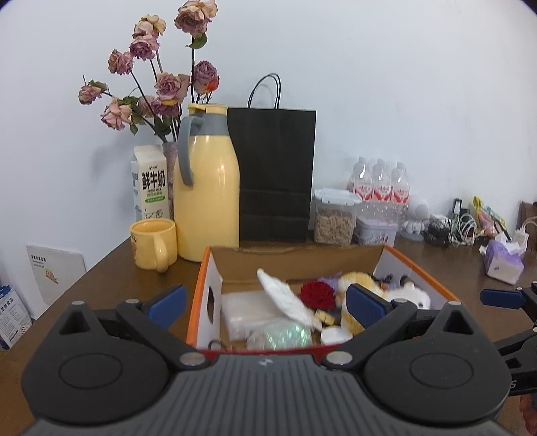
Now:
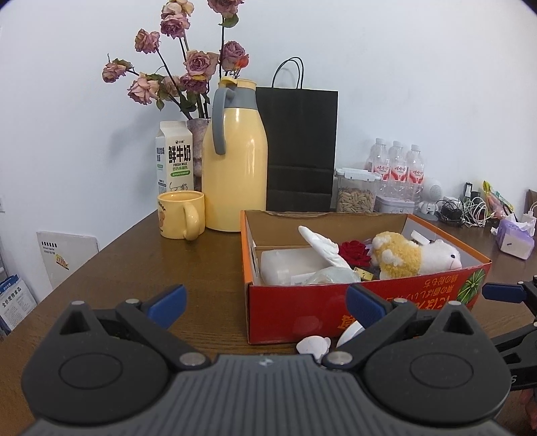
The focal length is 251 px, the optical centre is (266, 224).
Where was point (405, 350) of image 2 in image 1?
on the gripper
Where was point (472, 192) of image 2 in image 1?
[461, 209]
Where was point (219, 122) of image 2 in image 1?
[185, 153]
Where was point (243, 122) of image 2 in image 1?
[213, 149]
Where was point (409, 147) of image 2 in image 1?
[394, 164]
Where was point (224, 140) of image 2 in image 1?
[190, 171]
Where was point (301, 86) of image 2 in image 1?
[278, 106]
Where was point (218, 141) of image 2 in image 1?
[185, 172]
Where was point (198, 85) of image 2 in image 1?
[169, 109]
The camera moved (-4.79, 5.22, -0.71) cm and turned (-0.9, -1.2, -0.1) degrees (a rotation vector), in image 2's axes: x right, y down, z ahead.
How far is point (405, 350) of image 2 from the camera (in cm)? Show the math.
Same point in image 1: it moves with the camera, so can't triangulate
Depth ~ 5.7 cm
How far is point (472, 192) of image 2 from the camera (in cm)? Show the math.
Same point in image 1: (461, 209)
Lens distortion: too large to triangulate
Depth ~ 67.1 cm
